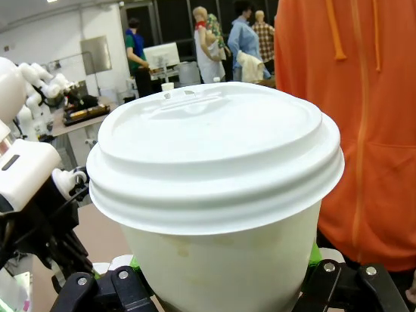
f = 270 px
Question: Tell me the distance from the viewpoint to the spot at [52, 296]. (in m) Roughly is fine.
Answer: About 0.53 metres

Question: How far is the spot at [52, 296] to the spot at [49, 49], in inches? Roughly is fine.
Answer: About 239 inches

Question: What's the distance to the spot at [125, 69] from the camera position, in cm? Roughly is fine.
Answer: About 601 centimetres

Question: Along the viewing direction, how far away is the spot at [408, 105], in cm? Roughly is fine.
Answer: About 30 centimetres

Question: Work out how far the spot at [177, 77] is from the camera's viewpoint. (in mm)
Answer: About 5342 millimetres

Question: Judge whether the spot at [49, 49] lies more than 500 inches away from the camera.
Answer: Nope

